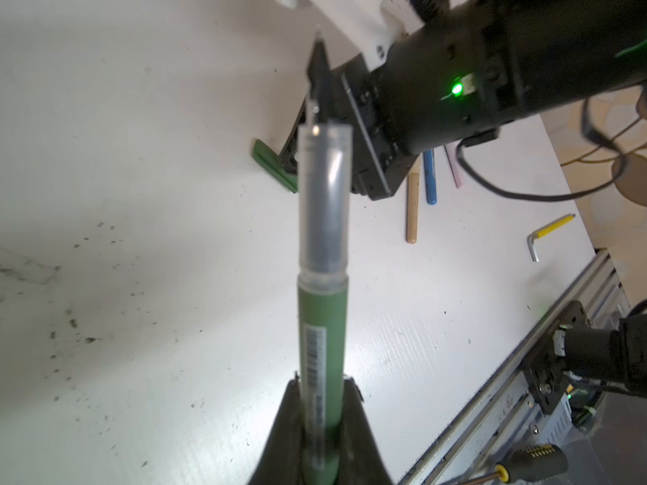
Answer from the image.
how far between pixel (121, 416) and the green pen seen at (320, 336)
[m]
~0.186 metres
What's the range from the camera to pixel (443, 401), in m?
~0.291 metres
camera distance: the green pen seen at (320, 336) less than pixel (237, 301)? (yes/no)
yes
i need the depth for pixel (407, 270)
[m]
~0.303 metres
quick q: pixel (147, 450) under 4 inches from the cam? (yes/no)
no
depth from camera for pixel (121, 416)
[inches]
~6.7 inches
